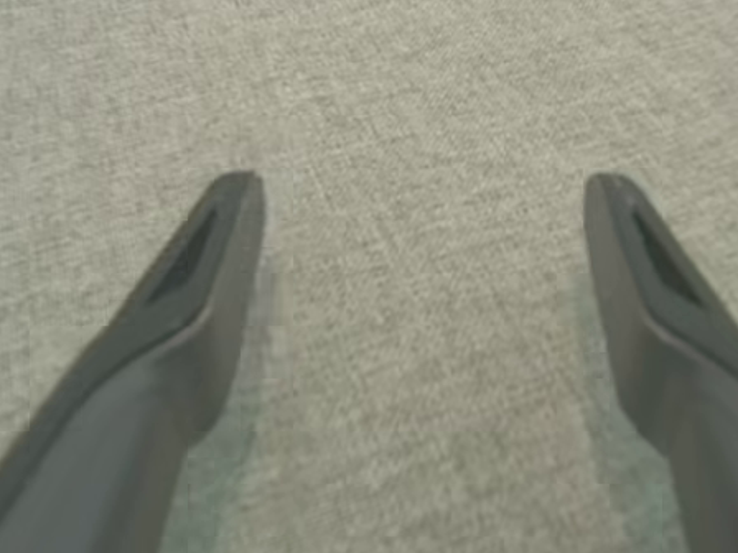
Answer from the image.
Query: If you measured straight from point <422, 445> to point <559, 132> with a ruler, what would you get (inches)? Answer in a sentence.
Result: Taking depth into account, point <422, 445> and point <559, 132> are 2 in apart.
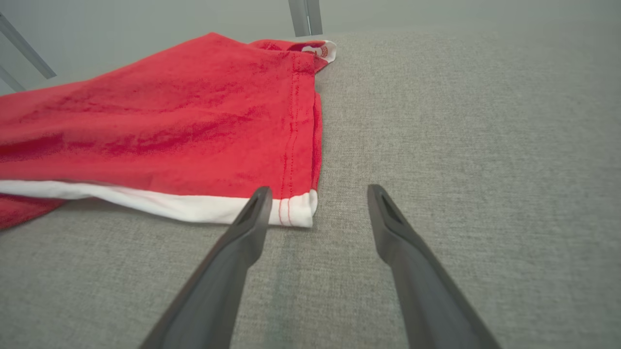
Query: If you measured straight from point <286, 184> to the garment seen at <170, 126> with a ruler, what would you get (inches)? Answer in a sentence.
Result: Taking depth into account, point <286, 184> and the garment seen at <170, 126> are 4 in apart.
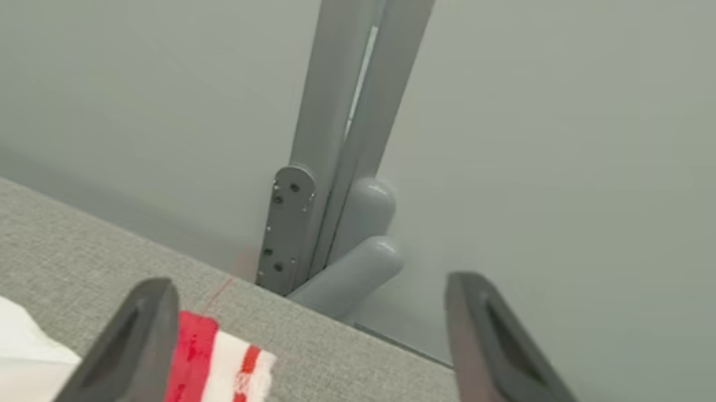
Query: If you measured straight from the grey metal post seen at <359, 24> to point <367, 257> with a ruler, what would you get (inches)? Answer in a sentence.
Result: Taking depth into account, the grey metal post seen at <359, 24> and point <367, 257> are 8 in apart.
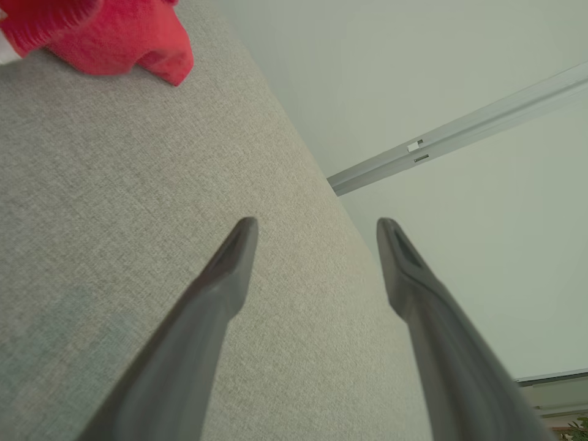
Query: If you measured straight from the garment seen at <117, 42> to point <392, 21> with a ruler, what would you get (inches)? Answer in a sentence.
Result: Taking depth into account, the garment seen at <117, 42> and point <392, 21> are 23 in apart.
